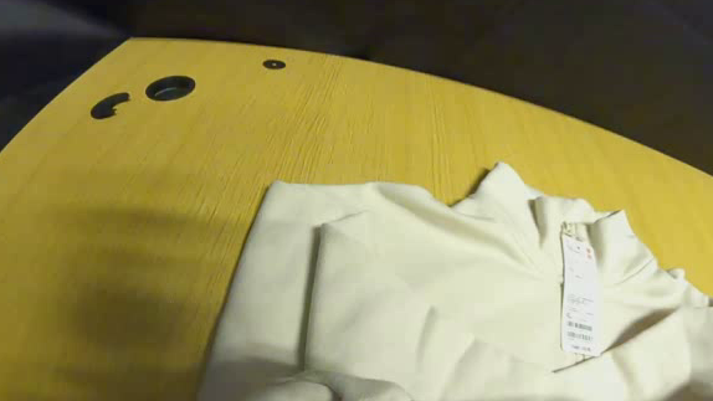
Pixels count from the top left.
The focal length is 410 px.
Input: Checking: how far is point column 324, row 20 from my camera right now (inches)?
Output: The depth is 17.1 in.
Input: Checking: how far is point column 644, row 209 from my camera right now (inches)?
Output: The depth is 15.8 in.
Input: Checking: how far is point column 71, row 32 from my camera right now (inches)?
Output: The depth is 15.3 in.
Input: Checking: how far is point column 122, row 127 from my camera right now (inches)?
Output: The depth is 13.3 in.
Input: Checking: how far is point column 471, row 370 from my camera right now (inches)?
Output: The depth is 8.4 in.
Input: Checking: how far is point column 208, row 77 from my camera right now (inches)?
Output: The depth is 16.5 in.
